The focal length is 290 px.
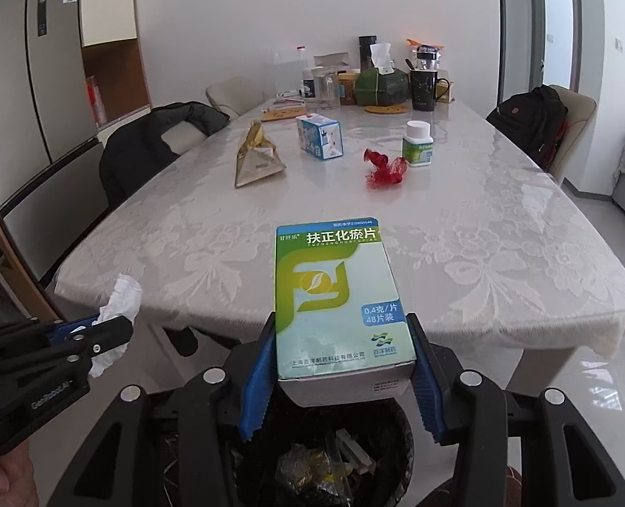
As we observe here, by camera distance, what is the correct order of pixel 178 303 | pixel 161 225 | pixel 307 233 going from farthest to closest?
pixel 161 225
pixel 178 303
pixel 307 233

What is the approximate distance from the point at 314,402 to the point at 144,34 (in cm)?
195.6

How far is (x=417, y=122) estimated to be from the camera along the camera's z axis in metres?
0.407

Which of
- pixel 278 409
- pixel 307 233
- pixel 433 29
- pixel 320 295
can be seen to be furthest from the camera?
pixel 433 29

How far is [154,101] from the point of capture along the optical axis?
1.413 m

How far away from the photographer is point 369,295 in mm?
108

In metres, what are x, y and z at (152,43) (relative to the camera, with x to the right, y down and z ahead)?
(-0.957, -1.173, 1.172)

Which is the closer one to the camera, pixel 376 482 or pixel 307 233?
pixel 307 233

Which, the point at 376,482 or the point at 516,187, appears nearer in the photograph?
the point at 516,187

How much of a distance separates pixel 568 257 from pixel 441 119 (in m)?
0.576

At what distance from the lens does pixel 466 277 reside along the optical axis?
236mm

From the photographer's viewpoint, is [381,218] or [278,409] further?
[278,409]

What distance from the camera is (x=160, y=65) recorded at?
4.125 ft

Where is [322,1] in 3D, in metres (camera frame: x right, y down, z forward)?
(0.005, -1.129, 0.957)

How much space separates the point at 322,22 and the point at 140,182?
1.078m

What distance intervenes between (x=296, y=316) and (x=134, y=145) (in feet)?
2.265

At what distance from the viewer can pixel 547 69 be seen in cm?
186.4

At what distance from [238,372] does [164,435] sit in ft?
0.103

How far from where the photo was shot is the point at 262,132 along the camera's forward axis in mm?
495

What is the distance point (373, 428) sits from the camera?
1.388ft

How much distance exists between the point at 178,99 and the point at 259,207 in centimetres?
146.8

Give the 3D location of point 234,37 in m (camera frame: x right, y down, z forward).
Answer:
(-0.416, -1.051, 1.125)

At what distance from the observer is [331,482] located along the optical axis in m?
0.451
